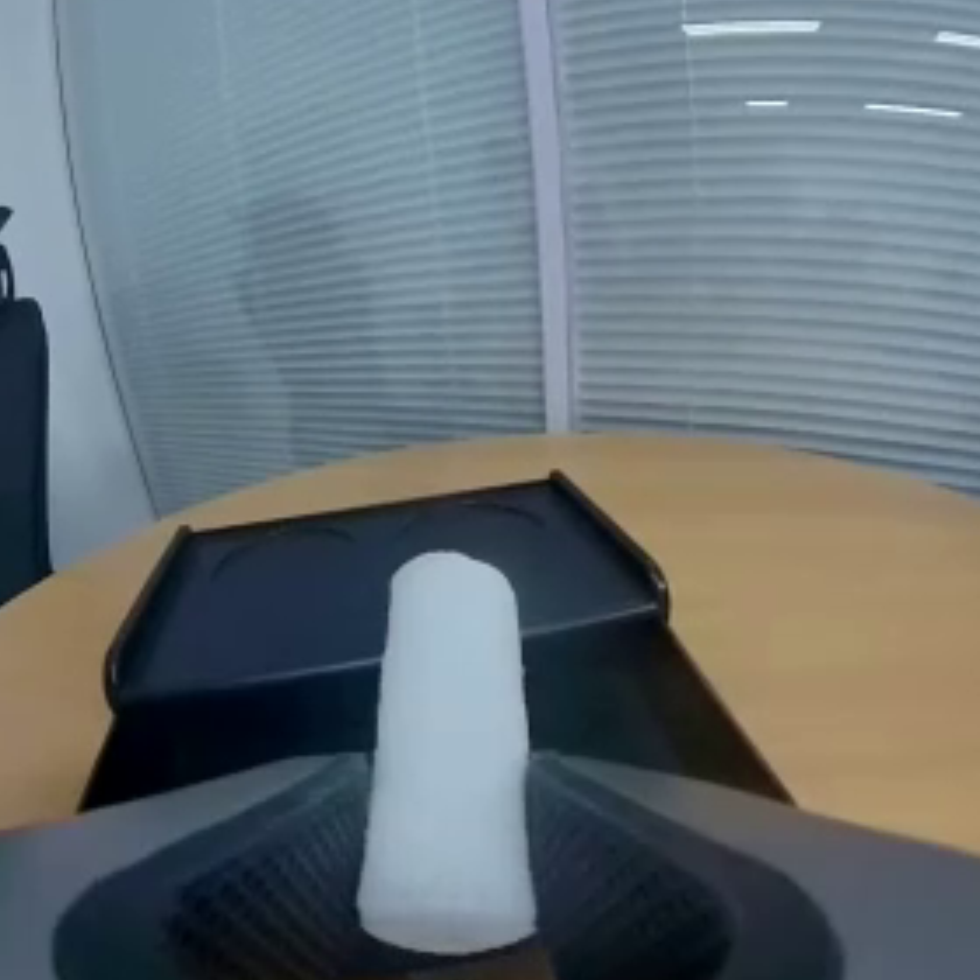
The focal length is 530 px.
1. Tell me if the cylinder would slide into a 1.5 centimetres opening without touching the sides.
nope
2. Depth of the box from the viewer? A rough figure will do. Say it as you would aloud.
twenty-three centimetres
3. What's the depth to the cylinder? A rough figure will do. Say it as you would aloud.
ten centimetres
